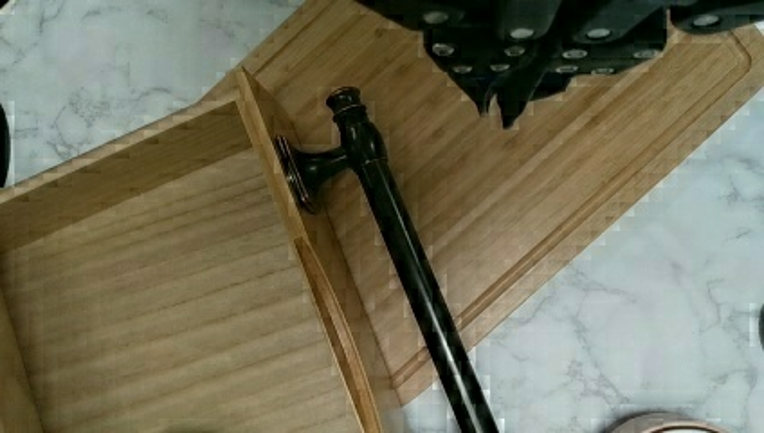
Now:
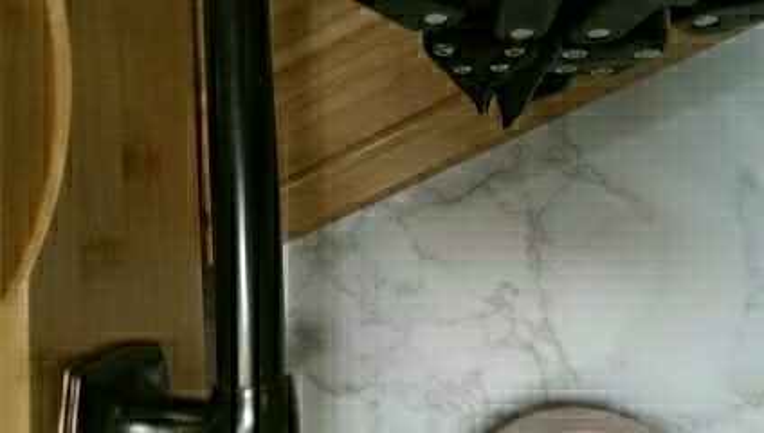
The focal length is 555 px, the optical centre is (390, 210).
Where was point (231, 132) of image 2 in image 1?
[439, 337]
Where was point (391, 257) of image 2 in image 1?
[502, 366]
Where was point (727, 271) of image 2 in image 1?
[684, 317]
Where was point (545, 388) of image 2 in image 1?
[615, 414]
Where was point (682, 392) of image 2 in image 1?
[686, 389]
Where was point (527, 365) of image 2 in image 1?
[601, 404]
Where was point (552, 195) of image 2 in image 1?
[580, 303]
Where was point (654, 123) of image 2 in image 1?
[619, 249]
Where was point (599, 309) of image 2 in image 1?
[627, 359]
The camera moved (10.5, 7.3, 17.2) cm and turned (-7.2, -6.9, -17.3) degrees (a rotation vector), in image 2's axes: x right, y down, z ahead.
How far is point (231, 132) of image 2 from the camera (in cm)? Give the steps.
In image 1: (439, 337)
Lens distortion: small
Without the rotation = (439, 337) rotated by (7.2, 6.9, 17.3) degrees = (475, 286)
Disparity in x = 475 - 231 = 244 px
Pixels from centre = 475 - 390 = 85 px
Depth = (focal length · move right - pixels from centre · move ahead) / disparity = (555 · 10.5 - 85 · 17.2) / 244 = (5827.5 - 1462) / 244 = 4365.5 / 244 = 17.9 cm
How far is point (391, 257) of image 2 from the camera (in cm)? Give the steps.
In image 1: (502, 366)
Lens distortion: small
Without the rotation = (502, 366) rotated by (7.2, 6.9, 17.3) degrees = (526, 333)
Disparity in x = 526 - 391 = 135 px
Pixels from centre = 526 - 390 = 136 px
Depth = (focal length · move right - pixels from centre · move ahead) / disparity = (555 · 10.5 - 136 · 17.2) / 135 = (5827.5 - 2339.2) / 135 = 3488.3 / 135 = 25.8 cm
